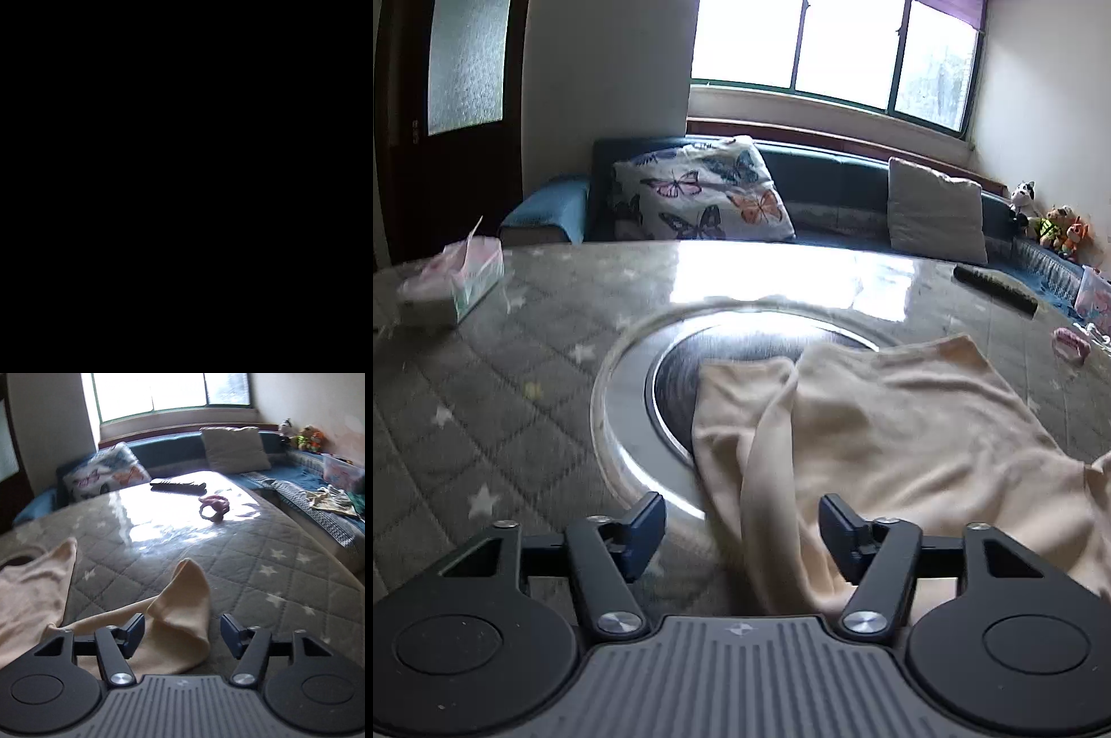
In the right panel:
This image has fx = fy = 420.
How far into the scene is the cream garment at pixel [899, 432], counting from the camera? (Unit: cm) Answer in a sentence.
=> The depth at the cream garment at pixel [899, 432] is 31 cm.
depth from camera for the spot at [845, 77]
(Unit: cm) Answer in a sentence.
=> The distance between the camera and the spot at [845, 77] comes out to 224 cm.
Of the two, the grey quilted table cover at pixel [457, 410] and the tissue box at pixel [457, 278], which one is farther back? Answer in a sentence.
=> Checking the grey quilted table cover at pixel [457, 410] against the tissue box at pixel [457, 278], the farther from the camera turns out to be the tissue box.
Is the spot at [816, 150] out past 80 cm from the camera?
=> yep
how much further back is the spot at [884, 71] compared to the round metal inset at pixel [638, 398]
(Unit: cm) Answer in a sentence.
=> The depth of the spot at [884, 71] exceeds that of the round metal inset at pixel [638, 398] by 190 cm.
Check which of the spot at [801, 391] and the spot at [931, 98] is farther from the camera. Answer in a sentence.
=> Of the spot at [801, 391] and the spot at [931, 98], the one with the larger depth is the spot at [931, 98].
From this vantage point, how far off is the spot at [756, 46]? (Unit: cm) Answer in a sentence.
=> Measured from the camera, the spot at [756, 46] is 205 cm away.
From this vantage point, how far off is the spot at [450, 170]? (Unit: cm) Answer in a sentence.
=> The spot at [450, 170] has a depth from the camera of 162 cm.
